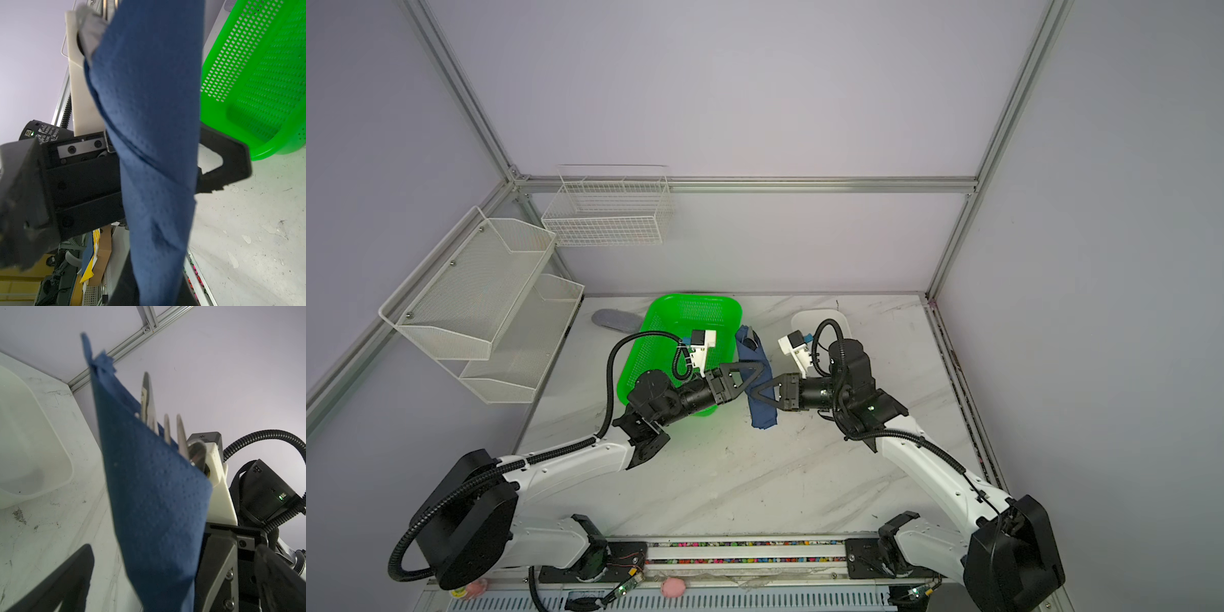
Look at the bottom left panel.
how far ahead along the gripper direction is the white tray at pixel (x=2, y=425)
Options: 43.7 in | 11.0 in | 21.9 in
11.0 in
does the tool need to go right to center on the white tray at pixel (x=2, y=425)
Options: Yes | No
No
